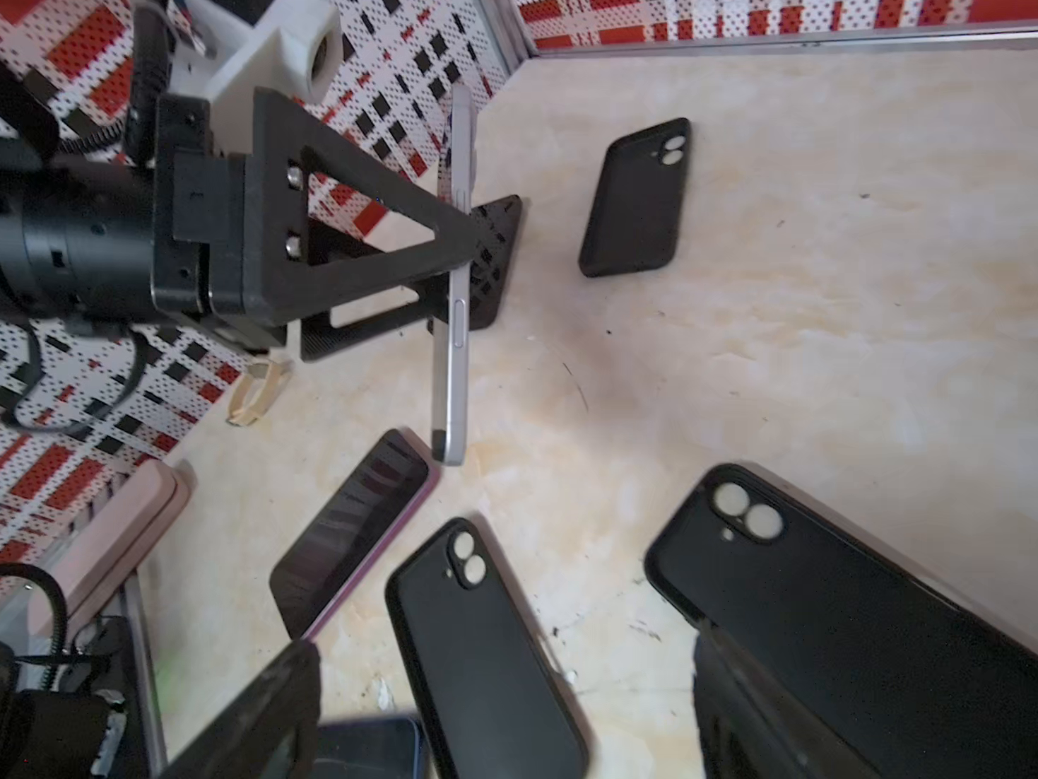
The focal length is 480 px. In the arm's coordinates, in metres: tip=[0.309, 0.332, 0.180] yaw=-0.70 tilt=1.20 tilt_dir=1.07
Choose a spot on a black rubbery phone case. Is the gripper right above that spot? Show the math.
Black rubbery phone case: at (509, 748)
Going straight down, the gripper lands at: (668, 751)
Error right in the picture ≈ -0.077 m
Error up in the picture ≈ 0.004 m
Picture right, in the arm's axes = (cos(yaw), sin(yaw)) = (cos(-0.70), sin(-0.70)) = (0.765, -0.644)
Picture up, in the arm's axes = (-sin(yaw), cos(yaw)) = (0.644, 0.765)
Move = error right × picture right + error up × picture up = -0.077 × (0.765, -0.644) + 0.004 × (0.644, 0.765) = (-0.056, 0.053) m
New position = tip + move = (0.309, 0.332) + (-0.056, 0.053) = (0.253, 0.385) m
Distance to move = √((-0.056)² + 0.053²) = 0.077 m
Lined up (within 0.02 m)? 0.077 ≥ 0.02, so no
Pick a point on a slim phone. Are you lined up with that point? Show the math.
Slim phone: at (316, 575)
Going straight down, the gripper lands at: (668, 751)
Error right in the picture ≈ -0.228 m
Error up in the picture ≈ 0.109 m
Picture right, in the arm's axes = (cos(yaw), sin(yaw)) = (cos(-0.70), sin(-0.70)) = (0.765, -0.644)
Picture up, in the arm's axes = (-sin(yaw), cos(yaw)) = (0.644, 0.765)
Move = error right × picture right + error up × picture up = -0.228 × (0.765, -0.644) + 0.109 × (0.644, 0.765) = (-0.104, 0.230) m
New position = tip + move = (0.309, 0.332) + (-0.104, 0.230) = (0.205, 0.562) m
Distance to move = √((-0.104)² + 0.230²) = 0.252 m
Lined up (within 0.02 m)? 0.252 ≥ 0.02, so no
